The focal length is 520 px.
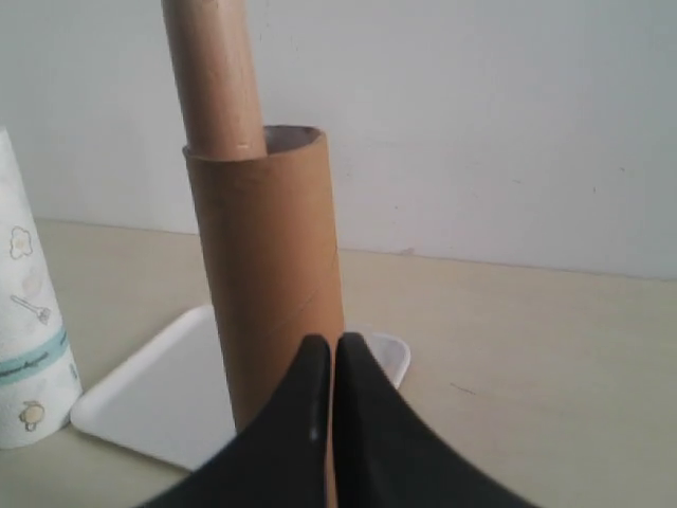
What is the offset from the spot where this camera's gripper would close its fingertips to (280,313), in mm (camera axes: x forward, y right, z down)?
(58, -19, -4)

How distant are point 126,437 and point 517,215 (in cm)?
45.5

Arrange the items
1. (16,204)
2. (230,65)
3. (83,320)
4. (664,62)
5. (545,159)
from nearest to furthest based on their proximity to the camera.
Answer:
(230,65), (16,204), (664,62), (545,159), (83,320)

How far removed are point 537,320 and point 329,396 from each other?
474 millimetres

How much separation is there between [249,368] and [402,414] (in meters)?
0.117

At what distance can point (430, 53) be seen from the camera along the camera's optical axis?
1.839 feet

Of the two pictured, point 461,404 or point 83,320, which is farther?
point 83,320

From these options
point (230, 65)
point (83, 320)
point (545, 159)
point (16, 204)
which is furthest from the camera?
point (83, 320)

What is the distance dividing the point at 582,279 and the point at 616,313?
0.072 meters

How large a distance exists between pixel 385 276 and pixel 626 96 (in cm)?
31.4

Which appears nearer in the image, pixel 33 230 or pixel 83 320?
pixel 33 230

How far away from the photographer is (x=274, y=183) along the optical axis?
16.3cm

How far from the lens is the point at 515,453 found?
37.1 cm

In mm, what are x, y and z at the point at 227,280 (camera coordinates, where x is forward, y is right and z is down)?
(179, -37, 17)

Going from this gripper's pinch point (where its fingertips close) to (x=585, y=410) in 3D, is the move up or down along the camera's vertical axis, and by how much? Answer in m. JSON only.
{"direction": "down", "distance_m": 0.105}

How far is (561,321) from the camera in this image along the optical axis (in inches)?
20.30

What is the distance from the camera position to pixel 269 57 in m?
0.638

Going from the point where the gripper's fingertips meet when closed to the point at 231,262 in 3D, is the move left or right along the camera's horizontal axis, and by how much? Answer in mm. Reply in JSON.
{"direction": "left", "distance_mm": 35}

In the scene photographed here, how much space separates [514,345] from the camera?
48.5cm

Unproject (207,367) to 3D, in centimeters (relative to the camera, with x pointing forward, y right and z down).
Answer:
(49.9, -12.3, 12.9)

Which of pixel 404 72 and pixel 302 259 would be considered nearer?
pixel 302 259

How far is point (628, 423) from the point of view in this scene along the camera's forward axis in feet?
1.266

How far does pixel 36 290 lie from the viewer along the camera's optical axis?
1.379 ft

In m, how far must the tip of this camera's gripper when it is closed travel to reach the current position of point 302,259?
0.059

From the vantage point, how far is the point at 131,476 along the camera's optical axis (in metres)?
0.391

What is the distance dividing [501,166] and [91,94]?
593 mm

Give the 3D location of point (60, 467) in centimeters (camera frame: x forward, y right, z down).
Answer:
(40.7, -21.4, 18.2)
